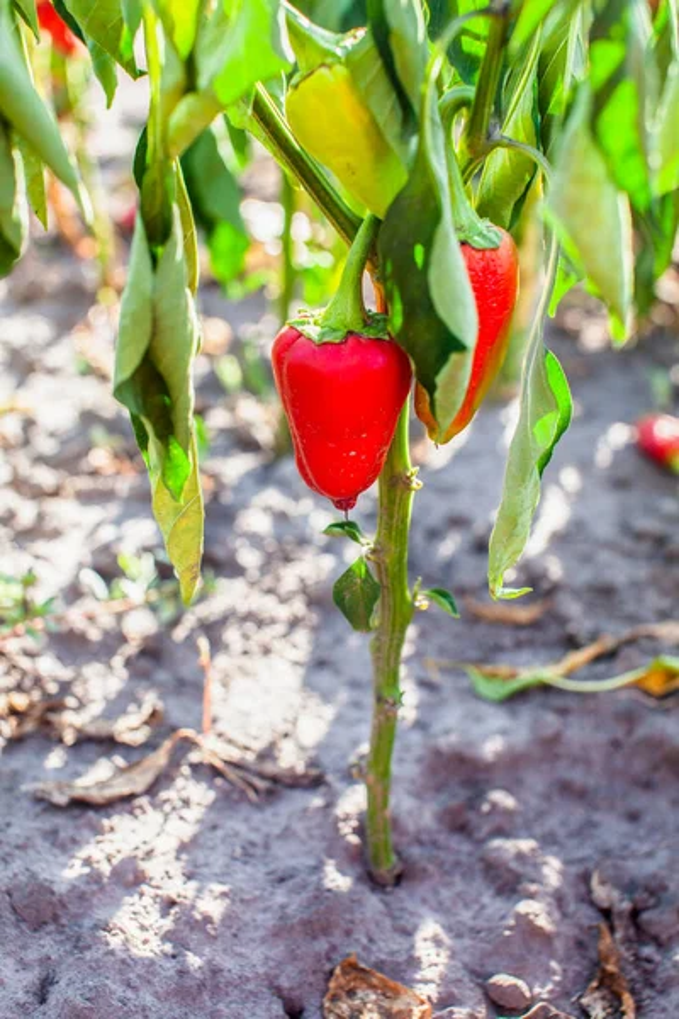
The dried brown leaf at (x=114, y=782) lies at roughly 34 inches from the camera.
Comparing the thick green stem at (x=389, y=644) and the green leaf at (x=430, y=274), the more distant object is the thick green stem.
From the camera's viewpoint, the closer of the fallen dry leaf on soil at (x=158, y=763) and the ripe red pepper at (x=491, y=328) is the ripe red pepper.
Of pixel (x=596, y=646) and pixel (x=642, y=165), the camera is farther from pixel (x=596, y=646).
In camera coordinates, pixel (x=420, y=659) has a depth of 41 inches.
